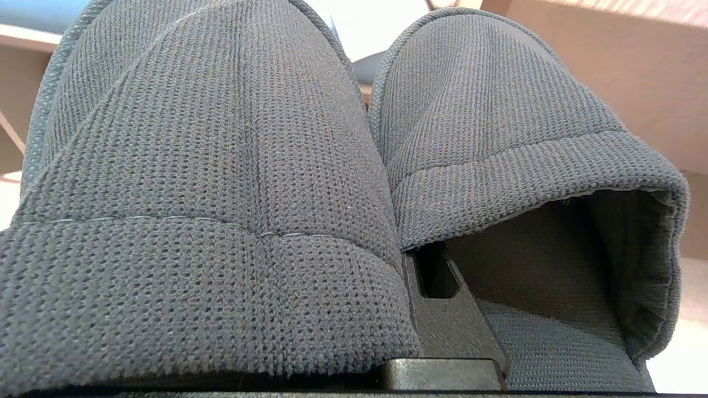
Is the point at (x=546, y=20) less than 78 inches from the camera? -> yep
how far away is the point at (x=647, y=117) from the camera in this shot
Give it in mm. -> 1103
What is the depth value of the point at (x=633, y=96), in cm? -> 105.9
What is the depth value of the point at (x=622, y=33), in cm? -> 93.0
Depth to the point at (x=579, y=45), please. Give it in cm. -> 96.5
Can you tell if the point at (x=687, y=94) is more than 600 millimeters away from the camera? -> yep
